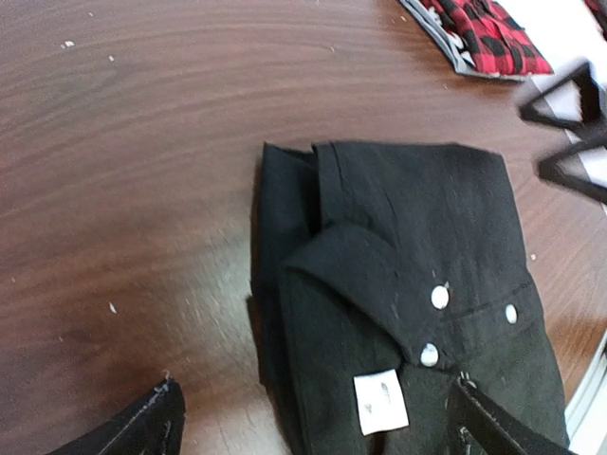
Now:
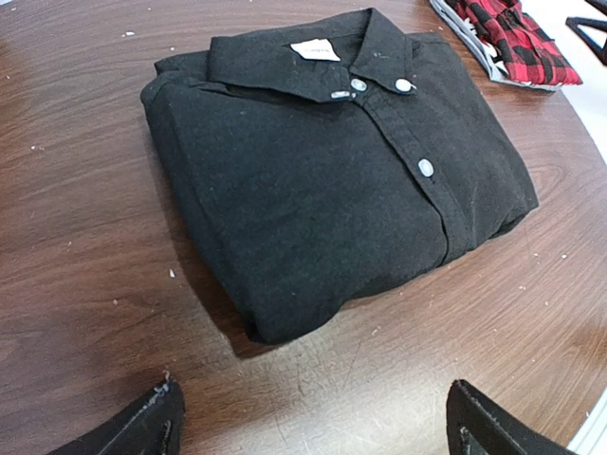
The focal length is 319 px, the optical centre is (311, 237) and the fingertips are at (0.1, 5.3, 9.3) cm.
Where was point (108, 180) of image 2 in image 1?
[46, 210]
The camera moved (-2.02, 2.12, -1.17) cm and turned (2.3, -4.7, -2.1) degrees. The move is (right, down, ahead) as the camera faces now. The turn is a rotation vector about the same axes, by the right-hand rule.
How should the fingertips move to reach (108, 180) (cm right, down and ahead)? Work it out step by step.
Same point in image 1: (46, 210)
Lens distortion: significant, but it mostly cancels in the depth
With the camera's turn undone = (46, 210) rotated by (-2.3, 4.7, 2.1) degrees = (89, 215)
Shift in y = 215 − 180 = 35 px
Pixels from centre = 215 − 237 = -22 px
Depth = (focal length × move down − pixels from centre × move ahead) ÷ shift = (319 × 2.12 − (-22) × (-1.17)) ÷ 35 = (676.28 − 25.74) ÷ 35 = 650.54 ÷ 35 = 18.6 cm
Right of the camera ≈ -13.9 cm
Down from the camera ≈ -3.9 cm
From the fingertips = (right, down, depth) − fingertips = (-13.9, -3.9, 18.6) − (0.1, 5.3, 9.3) = (-14.0, -9.2, 9.3) cm
If I closed now, would that point be between the fingertips? no
